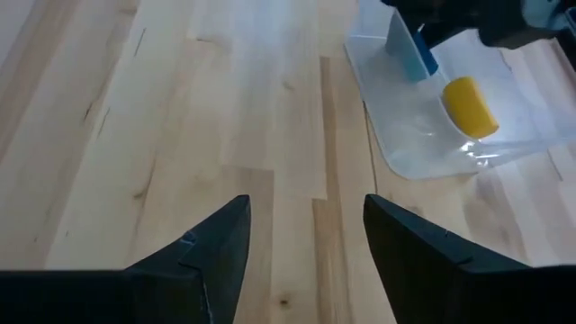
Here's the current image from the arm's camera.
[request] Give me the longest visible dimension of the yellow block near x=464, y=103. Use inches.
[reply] 2.5 in
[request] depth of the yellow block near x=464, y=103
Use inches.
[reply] 11.3 in
